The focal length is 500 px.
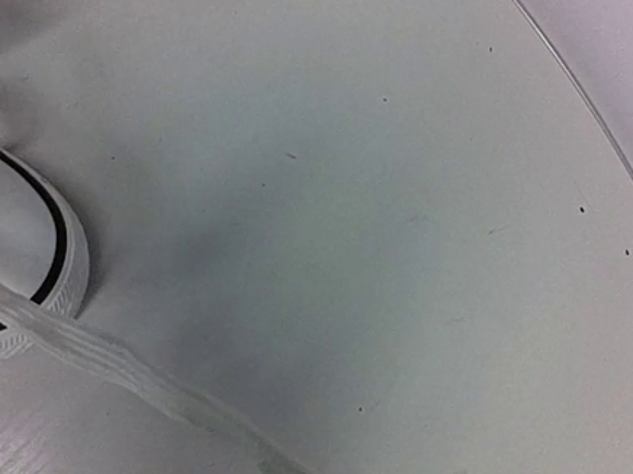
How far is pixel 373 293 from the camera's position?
262mm

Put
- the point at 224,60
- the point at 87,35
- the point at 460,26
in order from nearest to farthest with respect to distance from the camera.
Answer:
1. the point at 87,35
2. the point at 224,60
3. the point at 460,26

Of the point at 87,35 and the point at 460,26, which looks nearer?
the point at 87,35

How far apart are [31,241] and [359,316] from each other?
161 mm

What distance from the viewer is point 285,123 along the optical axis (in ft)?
0.873

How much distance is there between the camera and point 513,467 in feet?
0.904

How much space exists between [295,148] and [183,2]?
0.108 metres

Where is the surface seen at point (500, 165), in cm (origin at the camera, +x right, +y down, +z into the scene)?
(13.2, -5.2, 34.3)

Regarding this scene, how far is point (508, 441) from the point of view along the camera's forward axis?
0.915ft

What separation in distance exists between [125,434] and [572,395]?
0.299 meters

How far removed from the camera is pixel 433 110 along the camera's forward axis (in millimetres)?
325

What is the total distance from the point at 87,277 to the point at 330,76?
0.181 metres

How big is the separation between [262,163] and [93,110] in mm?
89

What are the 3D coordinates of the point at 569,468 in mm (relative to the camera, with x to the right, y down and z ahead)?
(180, 166, 299)

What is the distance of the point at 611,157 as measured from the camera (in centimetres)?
43.7

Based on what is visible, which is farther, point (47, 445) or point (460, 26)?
point (460, 26)

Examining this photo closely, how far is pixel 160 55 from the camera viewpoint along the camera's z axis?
24.2 centimetres

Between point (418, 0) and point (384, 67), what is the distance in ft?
0.296

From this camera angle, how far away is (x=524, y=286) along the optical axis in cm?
32.1

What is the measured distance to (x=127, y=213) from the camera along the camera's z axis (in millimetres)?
214

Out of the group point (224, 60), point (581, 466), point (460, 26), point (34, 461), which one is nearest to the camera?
point (34, 461)

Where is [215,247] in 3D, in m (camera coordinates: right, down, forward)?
(-0.047, 0.005, 0.230)

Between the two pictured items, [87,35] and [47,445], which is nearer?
[47,445]
